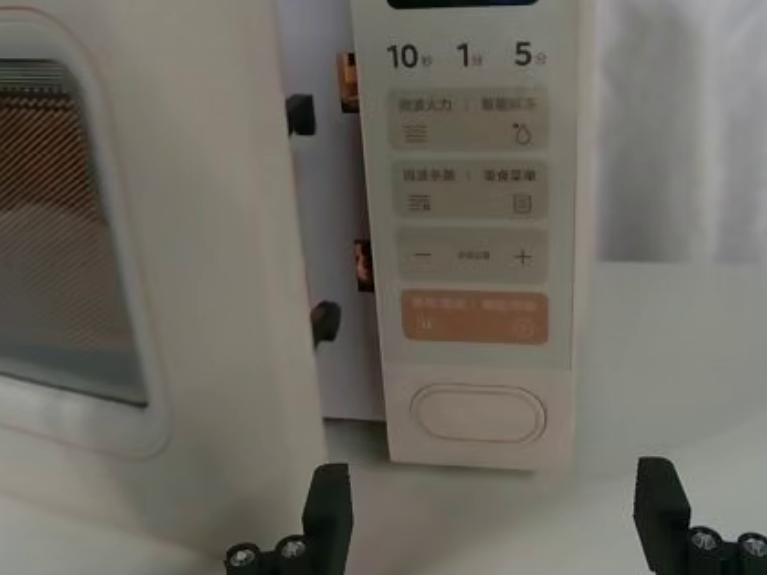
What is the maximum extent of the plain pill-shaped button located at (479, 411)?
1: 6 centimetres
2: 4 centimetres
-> 1
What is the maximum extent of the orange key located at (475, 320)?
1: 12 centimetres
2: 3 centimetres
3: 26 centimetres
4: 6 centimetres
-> 4
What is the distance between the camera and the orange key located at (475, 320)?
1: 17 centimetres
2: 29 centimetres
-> 2
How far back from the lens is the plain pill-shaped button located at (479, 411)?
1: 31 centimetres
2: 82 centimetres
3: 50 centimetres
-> 1
